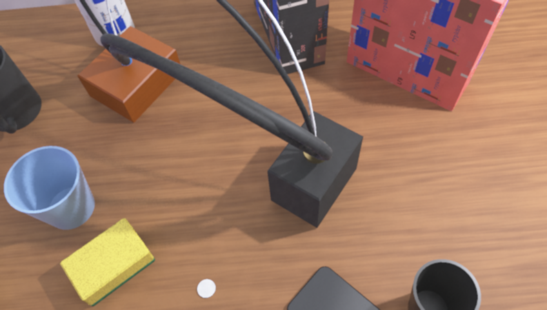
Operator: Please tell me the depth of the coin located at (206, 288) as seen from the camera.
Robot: 58 cm
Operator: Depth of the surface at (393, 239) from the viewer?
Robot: 60 cm
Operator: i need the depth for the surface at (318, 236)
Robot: 60 cm
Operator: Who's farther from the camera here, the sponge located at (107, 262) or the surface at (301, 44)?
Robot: The surface at (301, 44)
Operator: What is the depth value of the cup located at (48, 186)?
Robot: 63 cm
